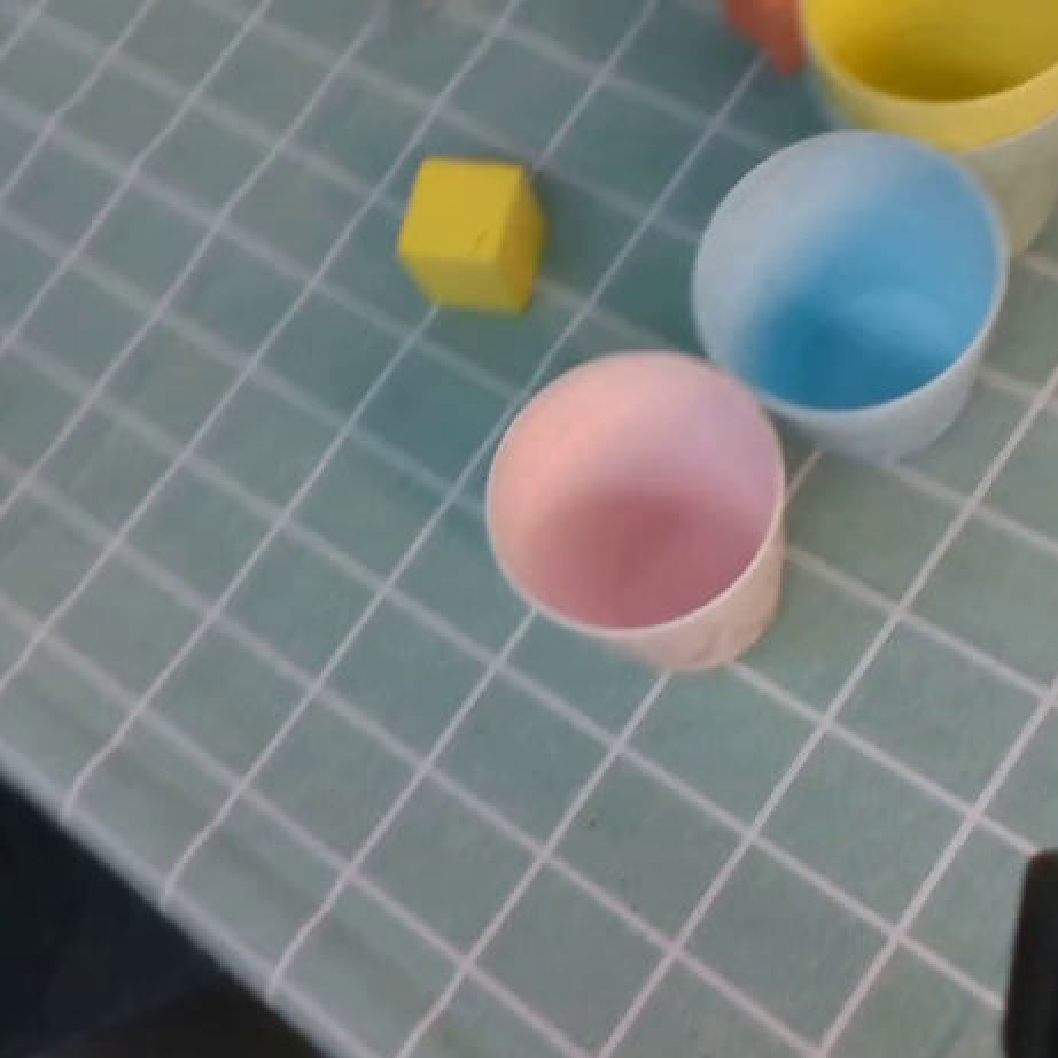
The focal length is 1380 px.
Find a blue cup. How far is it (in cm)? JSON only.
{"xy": [852, 276], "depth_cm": 40.9}
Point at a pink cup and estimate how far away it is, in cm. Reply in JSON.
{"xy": [639, 496], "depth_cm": 42.8}
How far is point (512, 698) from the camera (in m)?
0.442
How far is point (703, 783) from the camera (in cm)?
41.7
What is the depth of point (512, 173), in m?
0.454
